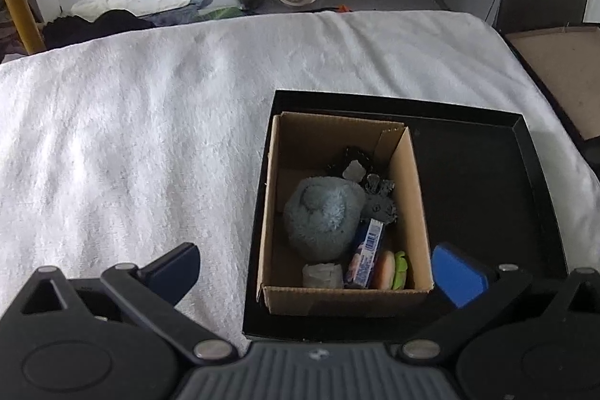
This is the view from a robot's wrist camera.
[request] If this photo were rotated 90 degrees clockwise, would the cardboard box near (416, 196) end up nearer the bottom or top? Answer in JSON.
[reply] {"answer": "bottom"}
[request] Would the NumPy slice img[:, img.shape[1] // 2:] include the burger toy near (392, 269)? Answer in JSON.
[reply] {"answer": "yes"}
